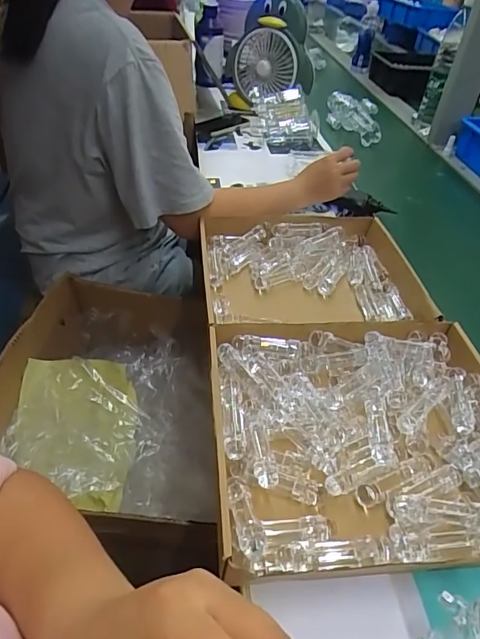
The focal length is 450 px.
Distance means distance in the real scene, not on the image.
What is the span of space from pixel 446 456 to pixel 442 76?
45.84 inches

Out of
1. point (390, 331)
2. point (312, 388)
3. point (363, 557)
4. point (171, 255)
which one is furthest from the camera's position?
point (171, 255)

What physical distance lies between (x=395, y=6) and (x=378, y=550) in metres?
2.628

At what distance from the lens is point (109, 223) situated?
82.2 cm

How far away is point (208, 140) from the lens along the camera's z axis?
3.667ft

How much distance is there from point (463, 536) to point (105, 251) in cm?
71.0

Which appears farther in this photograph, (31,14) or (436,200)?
(436,200)

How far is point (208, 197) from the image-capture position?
2.298 ft

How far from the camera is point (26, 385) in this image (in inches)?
28.96

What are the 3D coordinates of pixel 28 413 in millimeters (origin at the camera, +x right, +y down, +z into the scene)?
(-327, 145, 701)

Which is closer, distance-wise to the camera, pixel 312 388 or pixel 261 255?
pixel 312 388

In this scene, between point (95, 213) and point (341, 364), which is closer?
point (341, 364)

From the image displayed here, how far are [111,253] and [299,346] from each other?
46.8 cm

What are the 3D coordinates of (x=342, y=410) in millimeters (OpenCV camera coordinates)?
(114, 102, 503)

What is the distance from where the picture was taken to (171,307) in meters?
0.846

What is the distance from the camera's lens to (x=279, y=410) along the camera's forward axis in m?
0.478

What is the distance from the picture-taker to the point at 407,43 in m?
2.366

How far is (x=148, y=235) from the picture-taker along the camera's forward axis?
0.912 m

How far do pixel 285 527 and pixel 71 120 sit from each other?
0.624 meters

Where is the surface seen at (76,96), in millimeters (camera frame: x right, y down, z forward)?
(-238, -324, 660)

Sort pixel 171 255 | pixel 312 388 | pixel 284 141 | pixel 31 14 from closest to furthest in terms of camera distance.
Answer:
pixel 312 388 → pixel 31 14 → pixel 171 255 → pixel 284 141

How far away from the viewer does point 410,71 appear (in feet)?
5.424

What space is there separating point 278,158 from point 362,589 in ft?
3.035
